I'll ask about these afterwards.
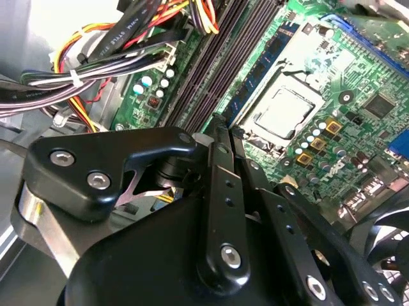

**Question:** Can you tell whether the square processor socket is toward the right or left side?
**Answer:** Right

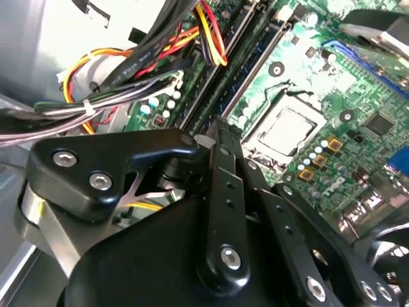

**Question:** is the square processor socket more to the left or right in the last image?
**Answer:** Right

